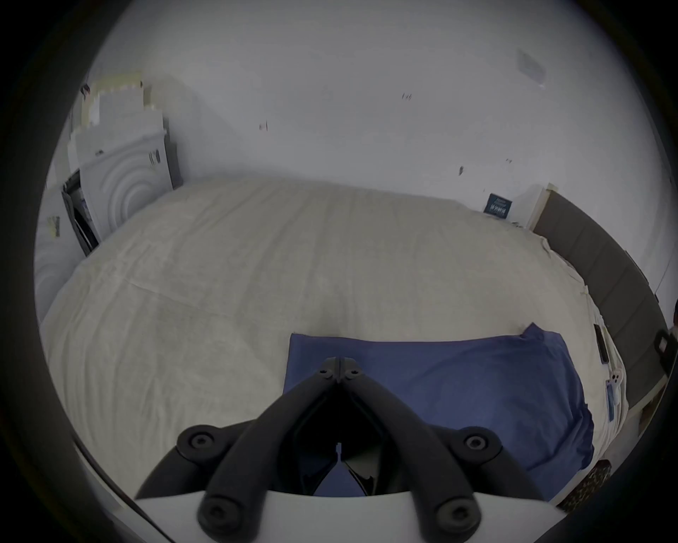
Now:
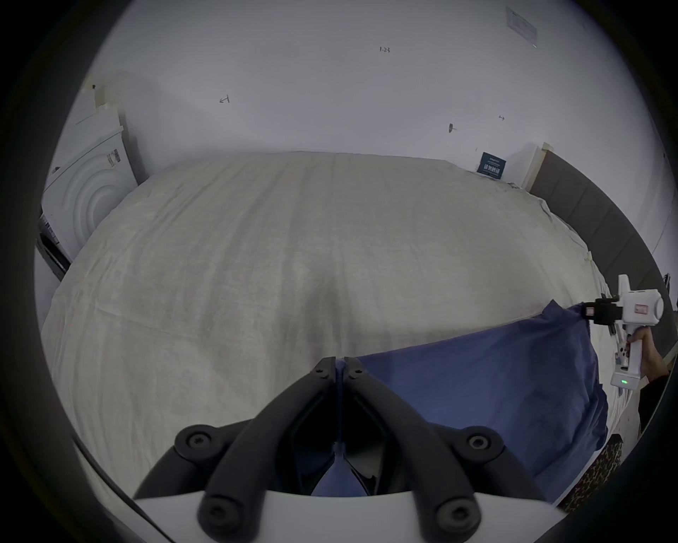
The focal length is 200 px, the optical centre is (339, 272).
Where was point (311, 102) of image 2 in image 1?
[340, 139]
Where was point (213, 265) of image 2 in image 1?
[250, 266]
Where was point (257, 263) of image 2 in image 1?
[287, 269]
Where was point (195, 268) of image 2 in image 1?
[234, 266]
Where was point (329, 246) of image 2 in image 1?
[345, 263]
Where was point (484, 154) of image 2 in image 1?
[491, 195]
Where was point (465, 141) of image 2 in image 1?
[474, 182]
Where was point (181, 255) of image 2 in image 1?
[221, 254]
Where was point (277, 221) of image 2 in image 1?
[304, 239]
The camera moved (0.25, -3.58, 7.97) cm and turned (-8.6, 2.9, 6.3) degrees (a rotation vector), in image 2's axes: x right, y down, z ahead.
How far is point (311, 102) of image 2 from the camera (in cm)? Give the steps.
In image 1: (340, 139)
Lens distortion: too large to triangulate
Depth by eye ≈ 60.1 cm
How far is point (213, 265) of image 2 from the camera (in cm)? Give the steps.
In image 1: (250, 266)
Lens distortion: too large to triangulate
Depth by eye ≈ 27.8 cm
